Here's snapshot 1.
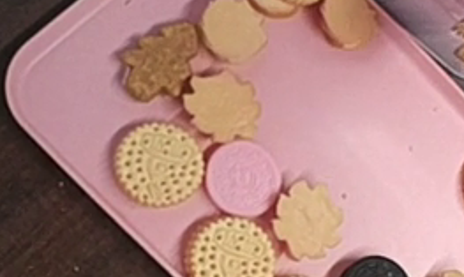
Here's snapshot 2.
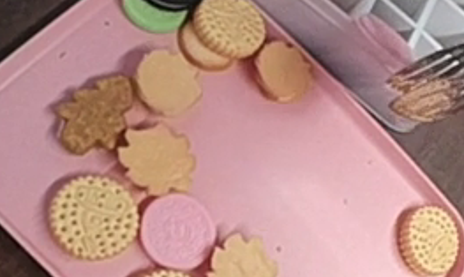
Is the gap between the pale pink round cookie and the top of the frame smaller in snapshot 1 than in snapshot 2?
Yes.
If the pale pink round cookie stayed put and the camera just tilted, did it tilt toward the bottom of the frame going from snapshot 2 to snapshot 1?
Yes.
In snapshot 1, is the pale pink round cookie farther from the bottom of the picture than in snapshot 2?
Yes.
